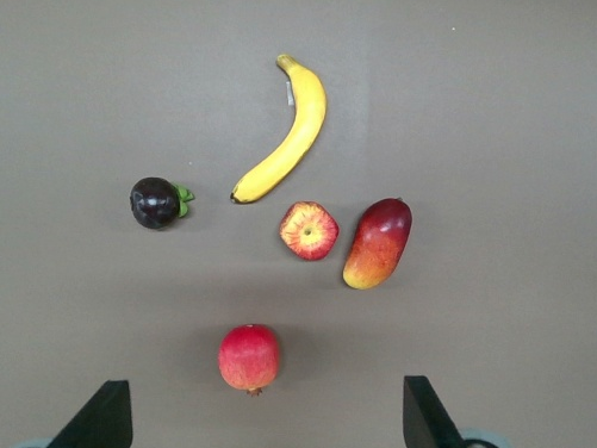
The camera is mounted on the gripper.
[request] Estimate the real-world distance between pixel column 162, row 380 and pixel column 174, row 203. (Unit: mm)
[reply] 245
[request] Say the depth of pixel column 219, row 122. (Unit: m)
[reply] 0.583
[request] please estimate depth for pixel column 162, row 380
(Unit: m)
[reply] 0.618
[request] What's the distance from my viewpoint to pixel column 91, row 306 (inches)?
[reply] 23.8
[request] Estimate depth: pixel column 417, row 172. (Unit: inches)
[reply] 23.6
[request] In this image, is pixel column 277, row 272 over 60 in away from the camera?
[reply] no
